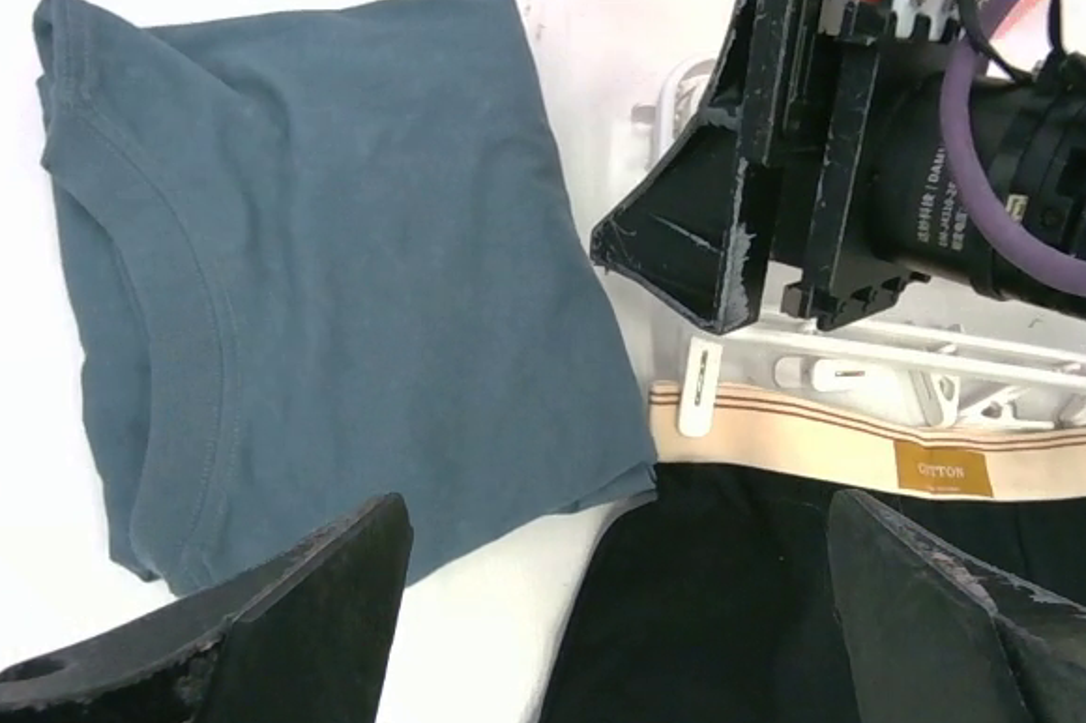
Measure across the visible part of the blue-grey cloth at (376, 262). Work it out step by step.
Actual size ≈ 19.6 cm
Edges: (75, 310), (574, 231)
Size in the image = √((574 − 75)² + (310 − 231)²) = 505 px
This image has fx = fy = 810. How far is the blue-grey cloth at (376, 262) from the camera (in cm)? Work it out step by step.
Distance from the camera = focal length × actual size / size in the image = 810 × 19.6 / 505 = 31.4 cm
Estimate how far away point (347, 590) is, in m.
0.114
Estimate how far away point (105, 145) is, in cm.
31.1
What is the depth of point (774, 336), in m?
0.378
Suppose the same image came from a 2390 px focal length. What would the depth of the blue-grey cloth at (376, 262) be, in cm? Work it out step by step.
Distance from the camera = focal length × actual size / size in the image = 2390 × 19.6 / 505 = 92.8 cm
